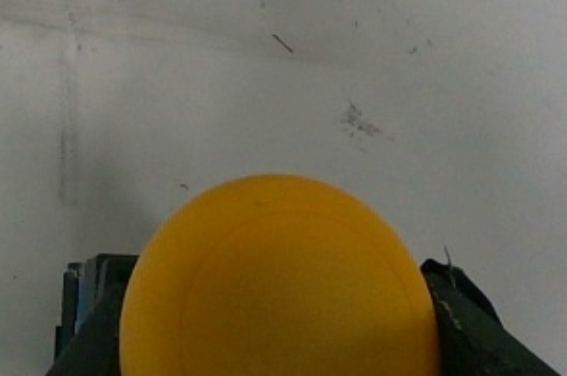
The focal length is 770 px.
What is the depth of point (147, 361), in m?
0.08
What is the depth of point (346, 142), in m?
0.18
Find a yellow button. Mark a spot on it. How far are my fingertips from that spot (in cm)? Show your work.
Where the fingertips would meet: at (239, 294), depth ≈ 10.0 cm
Yellow button: at (279, 344), depth ≈ 8.3 cm
Ahead = object depth - fingertip depth = 8.3 - 10.0 = -1.7 cm
Right of the fingertips ≈ 0.3 cm
Down from the fingertips ≈ 0.2 cm
Straight-line distance = √(ahead² + right² + down²) = √((-1.7)² + 0.3² + 0.2²) = 1.7 cm
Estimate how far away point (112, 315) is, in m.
0.09
